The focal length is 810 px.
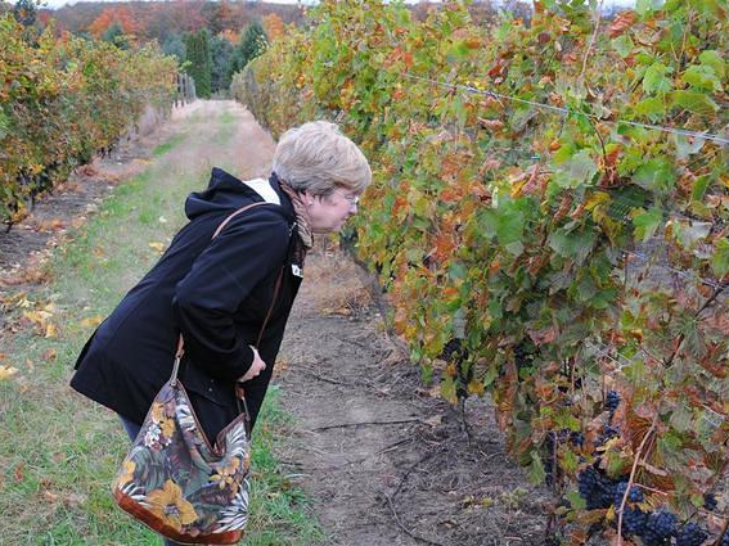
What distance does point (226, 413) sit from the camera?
95.4 inches

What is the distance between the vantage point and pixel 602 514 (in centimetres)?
248

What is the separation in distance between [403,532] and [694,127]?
203 cm

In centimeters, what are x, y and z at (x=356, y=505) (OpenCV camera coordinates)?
(-4, 107, 370)

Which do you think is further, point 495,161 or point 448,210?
point 448,210

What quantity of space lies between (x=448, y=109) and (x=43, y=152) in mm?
8123

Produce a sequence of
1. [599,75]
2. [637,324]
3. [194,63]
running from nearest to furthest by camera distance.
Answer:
[637,324] → [599,75] → [194,63]

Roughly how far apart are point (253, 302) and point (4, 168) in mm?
6655

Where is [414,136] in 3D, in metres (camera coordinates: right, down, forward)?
(0.27, -0.73, 4.29)

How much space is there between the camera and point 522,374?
9.96 ft

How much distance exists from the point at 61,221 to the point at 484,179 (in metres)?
8.24

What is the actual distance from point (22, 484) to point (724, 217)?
314cm

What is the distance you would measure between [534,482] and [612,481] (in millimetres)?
433

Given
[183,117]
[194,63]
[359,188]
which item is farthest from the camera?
[194,63]

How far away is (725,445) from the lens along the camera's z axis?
6.15ft

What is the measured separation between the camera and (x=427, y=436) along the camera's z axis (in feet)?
14.3

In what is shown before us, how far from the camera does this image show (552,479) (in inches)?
121

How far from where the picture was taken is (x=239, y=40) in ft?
243

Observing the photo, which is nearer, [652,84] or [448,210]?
[652,84]

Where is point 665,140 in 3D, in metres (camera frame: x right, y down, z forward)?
(0.80, -0.35, 2.13)

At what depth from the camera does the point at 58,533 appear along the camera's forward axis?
332cm

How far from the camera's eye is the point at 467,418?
14.9 feet

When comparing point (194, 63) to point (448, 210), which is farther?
point (194, 63)
